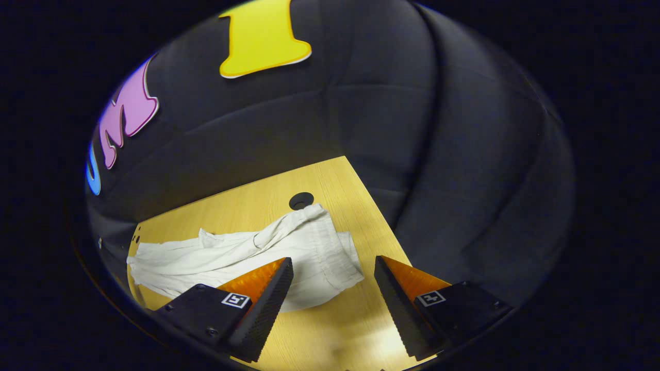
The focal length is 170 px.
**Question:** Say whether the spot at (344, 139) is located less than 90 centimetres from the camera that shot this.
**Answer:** Yes.

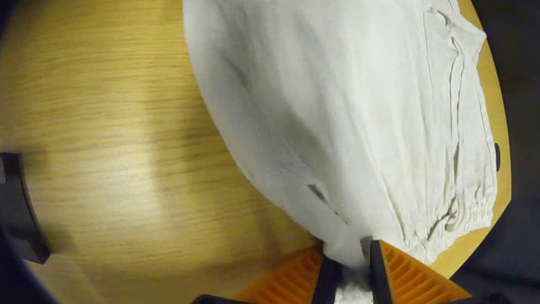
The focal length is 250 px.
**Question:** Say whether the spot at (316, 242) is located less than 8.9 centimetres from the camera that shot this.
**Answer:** No.

